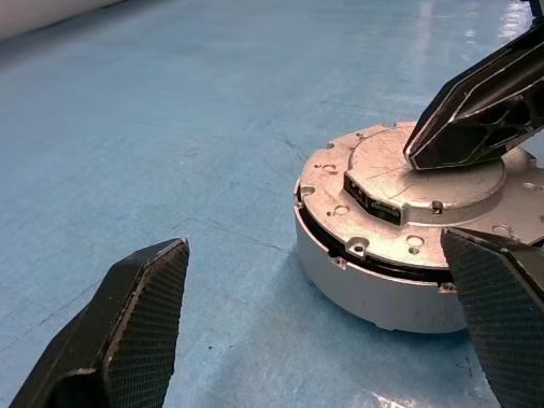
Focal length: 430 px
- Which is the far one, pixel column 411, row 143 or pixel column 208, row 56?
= pixel column 208, row 56
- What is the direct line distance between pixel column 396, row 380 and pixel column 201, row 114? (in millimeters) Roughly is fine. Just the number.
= 228
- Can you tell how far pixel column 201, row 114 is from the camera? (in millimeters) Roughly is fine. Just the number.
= 309
